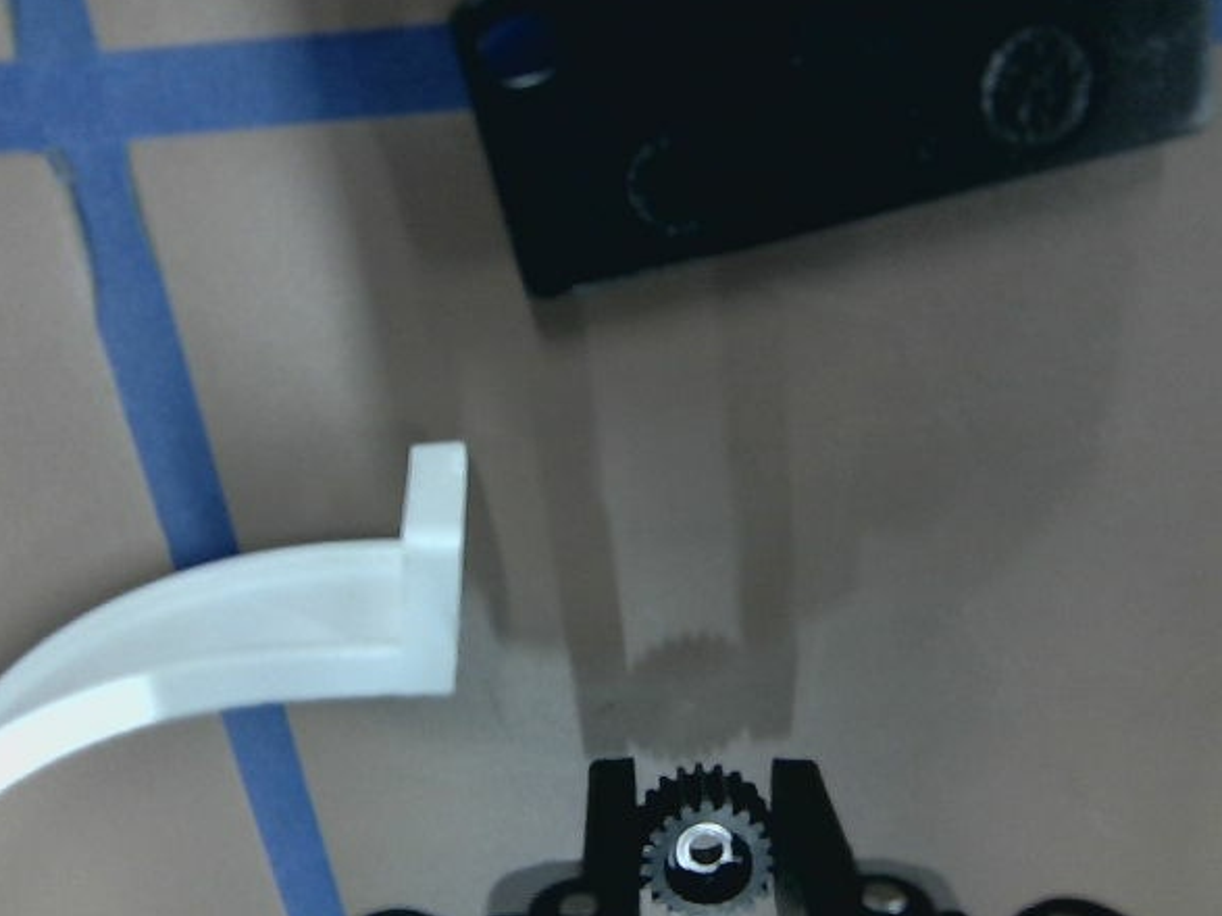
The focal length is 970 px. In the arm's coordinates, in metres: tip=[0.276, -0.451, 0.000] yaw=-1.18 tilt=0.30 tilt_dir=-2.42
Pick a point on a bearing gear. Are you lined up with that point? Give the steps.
Bearing gear: at (708, 840)
Going straight down, the gripper lands at: (702, 820)
Error right in the image ≈ 0.000 m
Error up in the image ≈ 0.003 m
Image right, in the arm's axes = (cos(yaw), sin(yaw)) = (cos(-1.18), sin(-1.18)) = (0.381, -0.925)
Image up, in the arm's axes = (-sin(yaw), cos(yaw)) = (0.925, 0.381)
Move = error right × image right + error up × image up = 0.000 × (0.381, -0.925) + 0.003 × (0.925, 0.381) = (0.003, 0.001) m
Goal = tip + move = (0.276, -0.451) + (0.003, 0.001) = (0.279, -0.450) m
Length of the move = √(0.003² + 0.001²) = 0.003 m
Lined up (within 0.02 m)? 0.003 < 0.02, so yes
